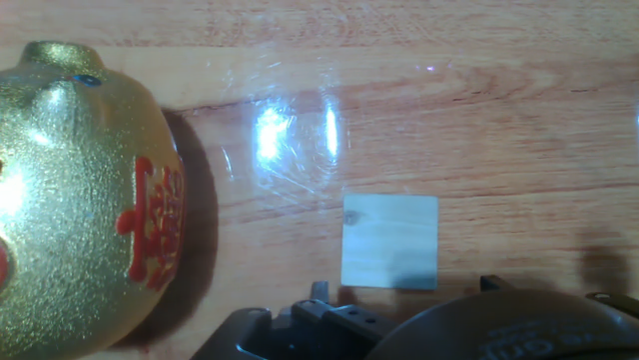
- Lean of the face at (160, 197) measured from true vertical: 10°
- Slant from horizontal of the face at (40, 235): 29°
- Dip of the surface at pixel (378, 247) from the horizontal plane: 1°
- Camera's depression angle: 85°
